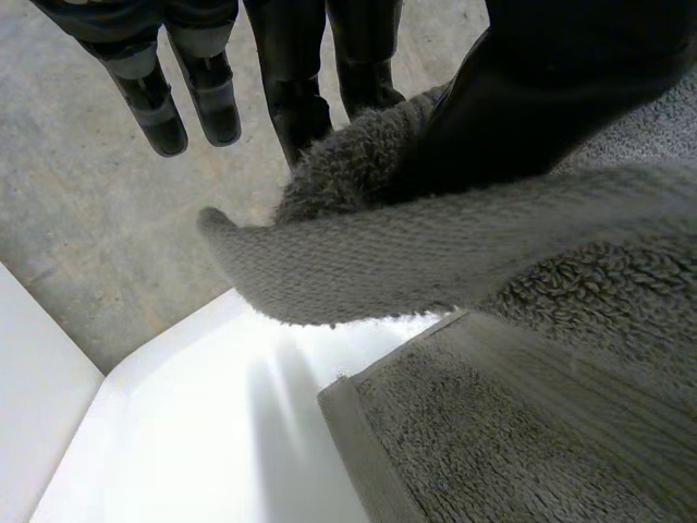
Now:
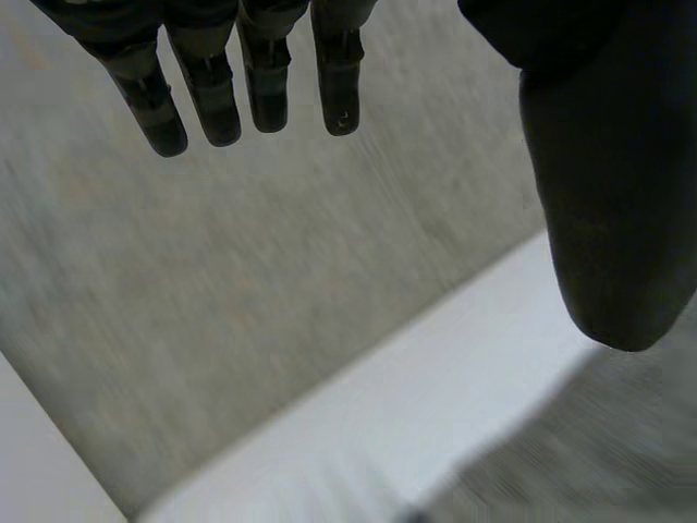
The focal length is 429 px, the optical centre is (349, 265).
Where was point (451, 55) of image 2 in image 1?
out of view
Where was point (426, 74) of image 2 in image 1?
out of view
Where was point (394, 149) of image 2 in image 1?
out of view
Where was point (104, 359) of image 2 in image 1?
[55, 199]
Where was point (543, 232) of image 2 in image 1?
hidden
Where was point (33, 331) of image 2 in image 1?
out of view
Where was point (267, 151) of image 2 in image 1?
out of view
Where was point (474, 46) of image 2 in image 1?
out of view
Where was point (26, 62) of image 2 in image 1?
out of view
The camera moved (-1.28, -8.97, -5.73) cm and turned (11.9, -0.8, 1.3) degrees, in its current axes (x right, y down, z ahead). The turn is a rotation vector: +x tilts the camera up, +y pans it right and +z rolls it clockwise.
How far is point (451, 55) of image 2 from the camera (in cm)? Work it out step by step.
In image 1: out of view, so can't triangulate
Estimated depth ≈ 70.2 cm
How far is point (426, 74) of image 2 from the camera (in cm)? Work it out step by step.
In image 1: out of view, so can't triangulate
Estimated depth ≈ 68.9 cm
